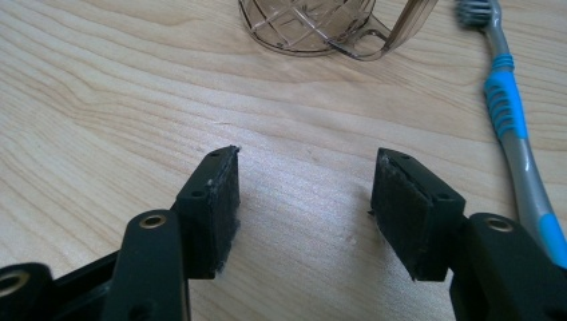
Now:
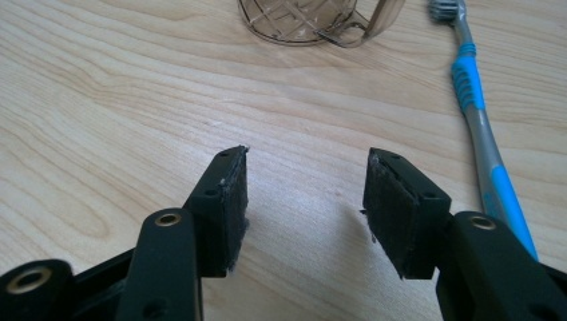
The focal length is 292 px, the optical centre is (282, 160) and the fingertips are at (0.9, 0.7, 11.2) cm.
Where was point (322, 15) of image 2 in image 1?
[335, 21]
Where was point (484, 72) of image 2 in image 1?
[523, 89]
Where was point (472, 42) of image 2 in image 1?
[509, 53]
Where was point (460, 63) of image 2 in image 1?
[496, 79]
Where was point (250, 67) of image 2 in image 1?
[252, 82]
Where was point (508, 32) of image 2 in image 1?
[549, 40]
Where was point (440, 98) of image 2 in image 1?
[471, 120]
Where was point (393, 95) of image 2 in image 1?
[416, 116]
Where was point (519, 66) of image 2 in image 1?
[564, 80]
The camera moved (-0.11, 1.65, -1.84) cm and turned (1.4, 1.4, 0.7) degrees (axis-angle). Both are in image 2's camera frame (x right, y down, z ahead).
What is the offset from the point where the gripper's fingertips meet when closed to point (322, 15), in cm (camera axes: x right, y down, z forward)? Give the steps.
In image 1: (335, 21)
Lens distortion: small
Without the rotation = (335, 21) rotated by (-1.4, -1.4, -0.7) degrees = (325, 30)
Disparity in y = 30 - 15 = 15 px
Pixels from centre = 30 - 160 = -130 px
Depth = (focal length × move down - pixels from centre × move ahead) / disparity = (292 × 1.65 - (-130) × (-1.84)) / 15 = (481.8 - 239.2) / 15 = 242.6 / 15 = 16.2 cm
Right of the camera = (x - centre x) × depth / focal length = (322 - 282) × 16.2 / 292 = 2.2 cm
Down from the camera = (y - centre y) × depth / focal length = (15 - 160) × 16.2 / 292 = -8.0 cm
From the fingertips = (right, down, depth) - fingertips = (2.2, -8.0, 16.2) - (0.9, 0.7, 11.2) = (1.3, -8.7, 5.0) cm
Between the fingers? no
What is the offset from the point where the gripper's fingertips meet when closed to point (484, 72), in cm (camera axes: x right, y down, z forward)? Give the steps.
In image 1: (523, 89)
Lens distortion: small
Without the rotation = (523, 89) rotated by (-1.4, -1.4, -0.7) degrees = (509, 95)
Disparity in x = 509 - 484 = 25 px
Pixels from centre = 509 - 282 = 227 px
Depth = (focal length × move right - pixels from centre × move ahead) / disparity = (292 × (-0.11) - 227 × (-1.84)) / 25 = (-32.12 - (-417.68)) / 25 = 385.56 / 25 = 15.4 cm
Right of the camera ≈ 10.8 cm
Down from the camera ≈ -4.7 cm
From the fingertips = (right, down, depth) - fingertips = (10.8, -4.7, 15.4) - (0.9, 0.7, 11.2) = (9.9, -5.4, 4.2) cm
Between the fingers? no
